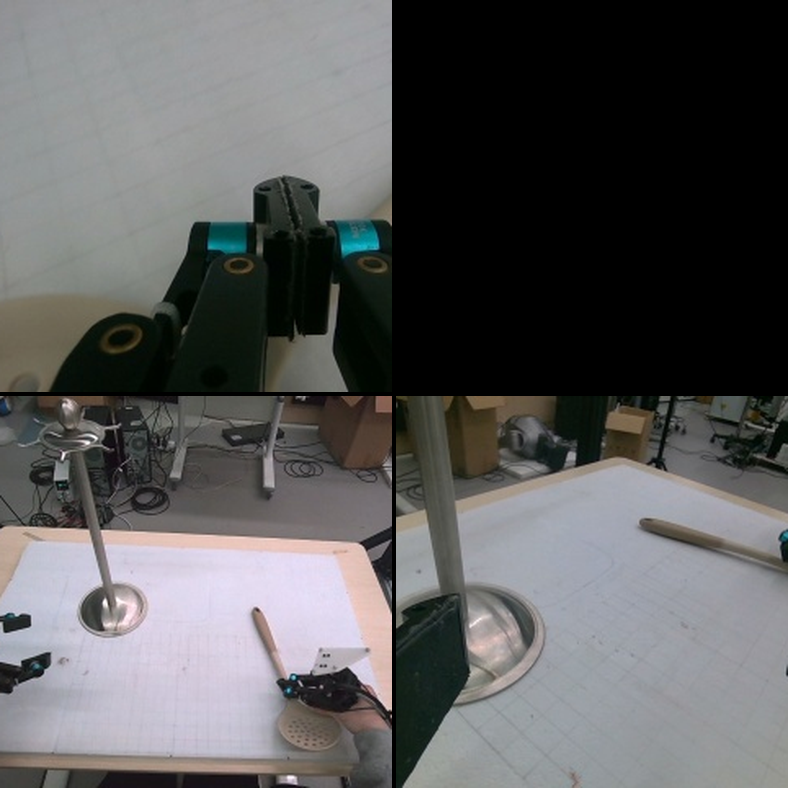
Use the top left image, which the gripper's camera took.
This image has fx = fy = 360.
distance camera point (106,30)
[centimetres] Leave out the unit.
21.7
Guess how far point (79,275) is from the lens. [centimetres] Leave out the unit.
13.6
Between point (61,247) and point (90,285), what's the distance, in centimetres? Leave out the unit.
2.1
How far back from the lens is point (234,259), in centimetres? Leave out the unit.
7.0
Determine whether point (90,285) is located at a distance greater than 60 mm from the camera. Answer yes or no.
yes
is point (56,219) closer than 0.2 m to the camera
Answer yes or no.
yes
